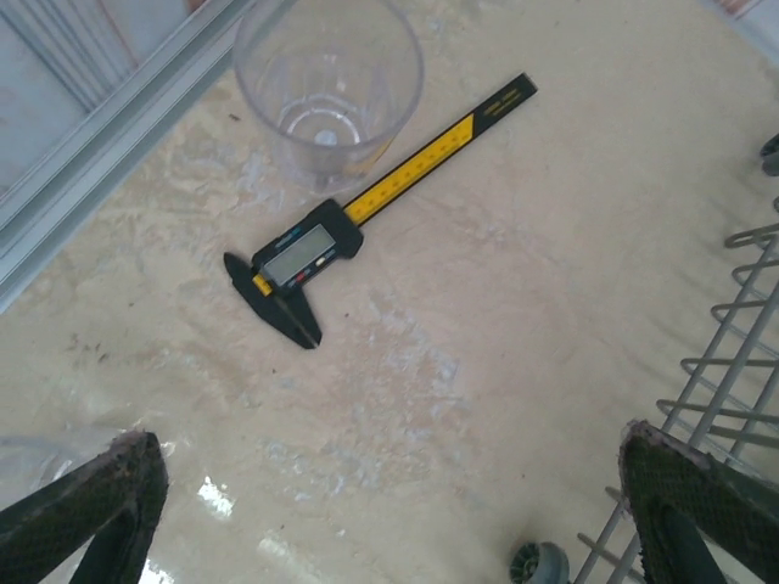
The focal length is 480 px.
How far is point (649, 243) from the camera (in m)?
0.33
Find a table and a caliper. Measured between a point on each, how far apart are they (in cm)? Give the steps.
Table: at (511, 316), depth ≈ 30.1 cm
Caliper: at (366, 207), depth ≈ 28.7 cm
Offset in the image plane ≈ 11.3 cm
Depth offset = 30.1 - 28.7 = 1.4 cm
Straight-line distance = sqrt(offset in the image plane^2 + depth offset^2) = sqrt(11.3^2 + 1.4^2) = 11.4 cm
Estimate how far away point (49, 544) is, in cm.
6.4
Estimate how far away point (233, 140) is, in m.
0.28
